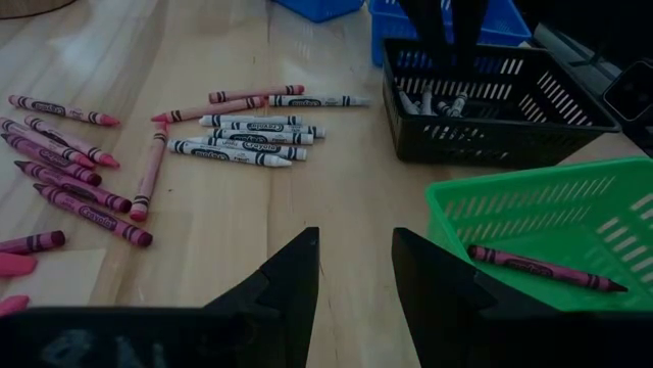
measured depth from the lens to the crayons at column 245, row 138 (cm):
25.7
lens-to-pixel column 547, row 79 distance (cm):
28.2
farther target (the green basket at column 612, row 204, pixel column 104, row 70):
pixel column 104, row 70
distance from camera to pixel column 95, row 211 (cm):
20.0
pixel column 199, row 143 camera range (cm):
24.6
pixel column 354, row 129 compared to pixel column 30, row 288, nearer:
pixel column 30, row 288
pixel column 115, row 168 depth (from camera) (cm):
23.2
